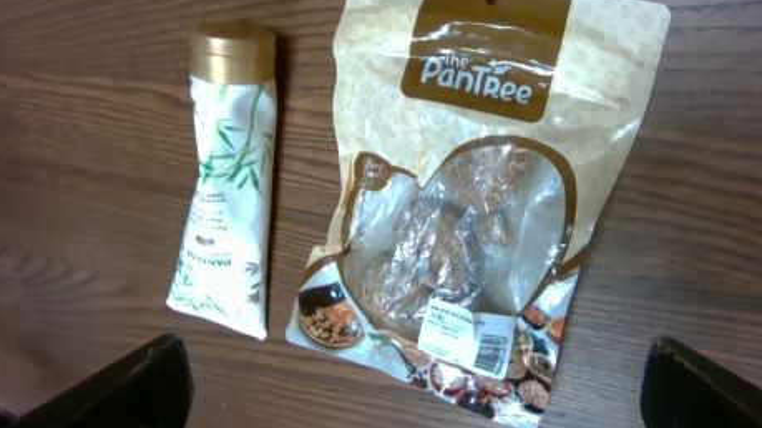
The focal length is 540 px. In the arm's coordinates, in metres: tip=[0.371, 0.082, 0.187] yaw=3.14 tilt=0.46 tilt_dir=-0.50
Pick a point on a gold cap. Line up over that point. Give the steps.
Gold cap: at (231, 45)
Spot straight below the gripper: (565, 168)
Offset right in the image ~ -0.177 m
Offset up in the image ~ 0.057 m
Image right, in the arm's axes = (cos(yaw), sin(yaw)) = (cos(3.14), sin(3.14)) = (-1.000, 0.002)
Image up, in the arm's axes = (-sin(yaw), cos(yaw)) = (-0.002, -1.000)
Move = offset right * image right + offset up * image up = -0.177 * (-1.000, 0.002) + 0.057 * (-0.002, -1.000) = (0.177, -0.057) m
Goal = tip + move = (0.371, 0.082) + (0.177, -0.057) = (0.548, 0.025) m
Distance to move = sqrt(0.177**2 + (-0.057)**2) = 0.186 m
Lined up to begin with (within 0.02 m)? 0.186 >= 0.02, so no
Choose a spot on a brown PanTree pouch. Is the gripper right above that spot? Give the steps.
Brown PanTree pouch: at (497, 65)
Spot straight below the gripper: (565, 168)
Offset right in the image ~ -0.034 m
Offset up in the image ~ 0.048 m
Image right, in the arm's axes = (cos(yaw), sin(yaw)) = (cos(3.14), sin(3.14)) = (-1.000, 0.002)
Image up, in the arm's axes = (-sin(yaw), cos(yaw)) = (-0.002, -1.000)
Move = offset right * image right + offset up * image up = -0.034 * (-1.000, 0.002) + 0.048 * (-0.002, -1.000) = (0.034, -0.048) m
Goal = tip + move = (0.371, 0.082) + (0.034, -0.048) = (0.405, 0.034) m
Distance to move = sqrt(0.034**2 + (-0.048)**2) = 0.059 m
Lined up (within 0.02 m)? 0.059 >= 0.02, so no
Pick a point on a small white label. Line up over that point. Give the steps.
Small white label: at (468, 339)
Spot straight below the gripper: (565, 168)
Offset right in the image ~ -0.042 m
Offset up in the image ~ -0.095 m
Image right, in the arm's axes = (cos(yaw), sin(yaw)) = (cos(3.14), sin(3.14)) = (-1.000, 0.002)
Image up, in the arm's axes = (-sin(yaw), cos(yaw)) = (-0.002, -1.000)
Move = offset right * image right + offset up * image up = -0.042 * (-1.000, 0.002) + (-0.095) * (-0.002, -1.000) = (0.042, 0.095) m
Goal = tip + move = (0.371, 0.082) + (0.042, 0.095) = (0.413, 0.177) m
Distance to move = sqrt(0.042**2 + 0.095**2) = 0.104 m
Lined up to begin with (within 0.02 m)? 0.104 >= 0.02, so no
